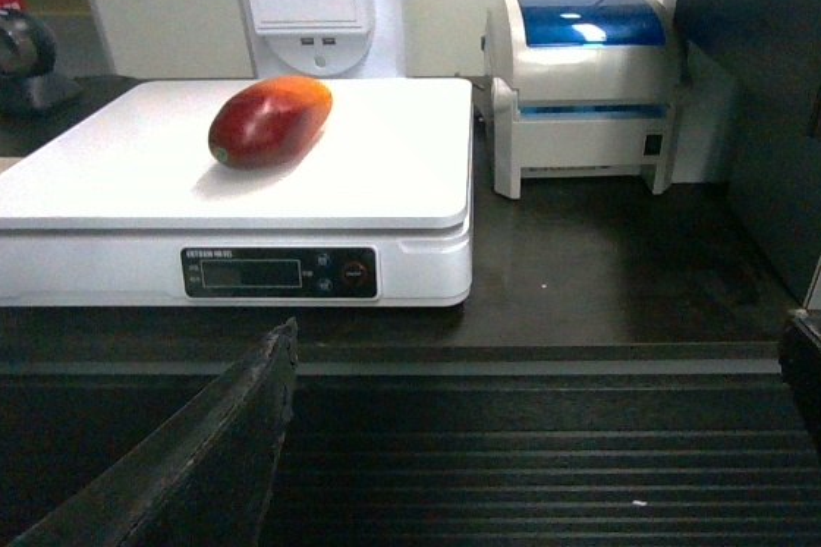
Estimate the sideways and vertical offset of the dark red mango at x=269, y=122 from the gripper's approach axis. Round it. Left 0.16 metres, then down 0.08 metres.
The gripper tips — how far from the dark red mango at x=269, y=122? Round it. ~0.35 metres.
